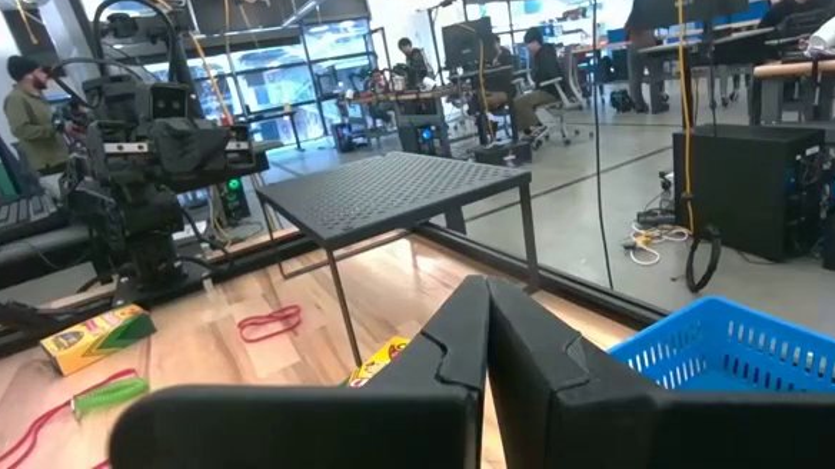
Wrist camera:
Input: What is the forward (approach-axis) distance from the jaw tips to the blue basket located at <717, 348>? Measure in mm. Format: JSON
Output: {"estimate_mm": 189}
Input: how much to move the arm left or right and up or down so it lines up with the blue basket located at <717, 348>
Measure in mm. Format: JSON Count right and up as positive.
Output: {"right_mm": 189, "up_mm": -156}
